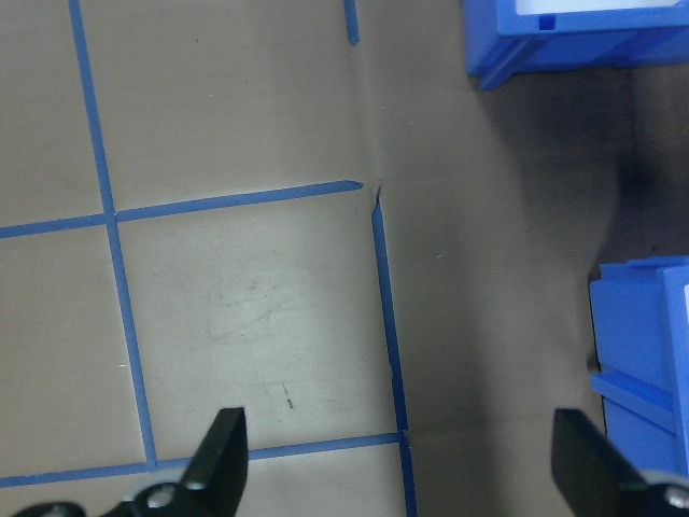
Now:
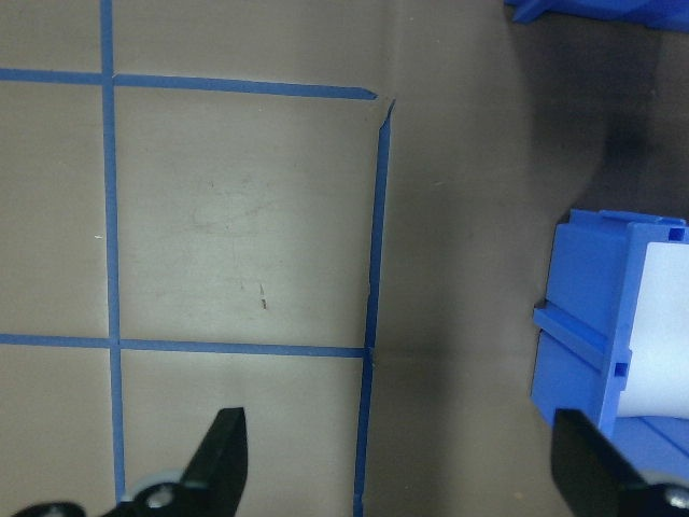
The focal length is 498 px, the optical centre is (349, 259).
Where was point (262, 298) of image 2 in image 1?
[287, 399]
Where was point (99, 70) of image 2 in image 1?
[102, 211]
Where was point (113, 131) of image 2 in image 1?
[122, 264]
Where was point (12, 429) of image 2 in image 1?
out of view
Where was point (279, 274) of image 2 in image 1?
[299, 371]
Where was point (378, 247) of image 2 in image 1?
[392, 328]
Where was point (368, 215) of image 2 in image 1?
[376, 299]
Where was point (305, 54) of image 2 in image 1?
[287, 160]
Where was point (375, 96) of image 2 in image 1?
[360, 185]
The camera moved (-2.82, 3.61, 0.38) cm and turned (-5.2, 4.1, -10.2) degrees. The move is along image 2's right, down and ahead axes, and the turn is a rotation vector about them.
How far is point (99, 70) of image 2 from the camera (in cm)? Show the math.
Same point in image 1: (102, 211)
Lens distortion: small
Corrected for the turn = (102, 211) rotated by (5.2, -4.1, 10.2) degrees = (69, 113)
Shift in y = 113 - 70 = 43 px
Pixels from centre = 113 - 259 = -146 px
Depth = (focal length · move down - pixels from centre · move ahead) / shift = (498 · 3.61 - (-146) · 0.38) / 43 = (1797.78 - (-55.48)) / 43 = 1853.26 / 43 = 43.1 cm
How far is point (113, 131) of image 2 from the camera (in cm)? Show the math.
Same point in image 1: (122, 264)
Lens distortion: small
Corrected for the turn = (122, 264) rotated by (5.2, -4.1, 10.2) degrees = (83, 173)
Shift in y = 173 - 131 = 42 px
Pixels from centre = 173 - 259 = -86 px
Depth = (focal length · move down - pixels from centre · move ahead) / shift = (498 · 3.61 - (-86) · 0.38) / 42 = (1797.78 - (-32.68)) / 42 = 1830.46 / 42 = 43.6 cm
